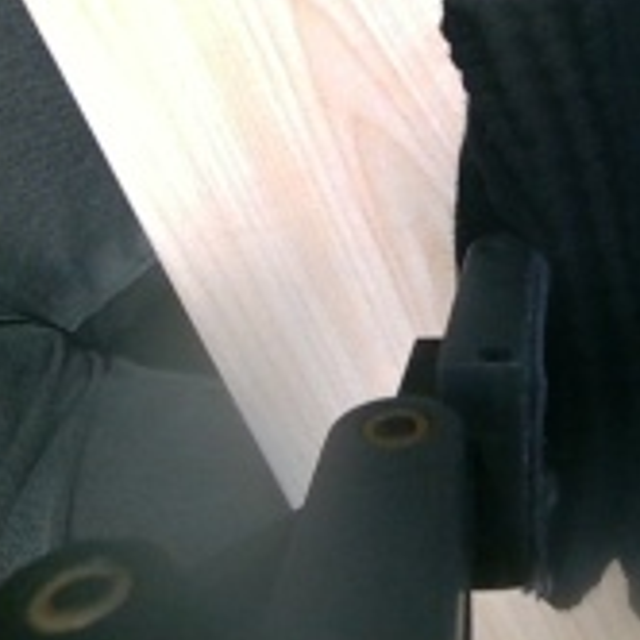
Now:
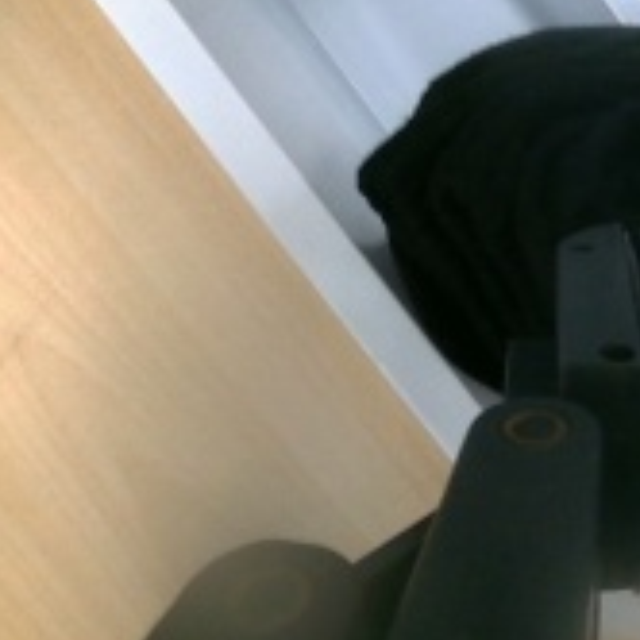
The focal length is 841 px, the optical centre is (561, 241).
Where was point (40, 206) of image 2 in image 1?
[403, 2]
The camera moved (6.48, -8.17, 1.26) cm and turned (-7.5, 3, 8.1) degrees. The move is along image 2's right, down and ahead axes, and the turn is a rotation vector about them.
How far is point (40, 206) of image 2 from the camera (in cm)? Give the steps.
Match in image 1: (403, 2)
Lens distortion: small
With the camera's turn undone = (403, 2) rotated by (7.5, -3, -8.1) degrees = (306, -96)
Parallax in y = -96 - 206 = -302 px
Pixels from centre = -96 - 241 = -337 px
Depth = (focal length × move down - pixels from centre × move ahead) / parallax = (841 × (-8.17) - (-337) × 1.26) / (-302) = (-6870.97 - (-424.62)) / (-302) = -6446.35 / (-302) = 21.3 cm
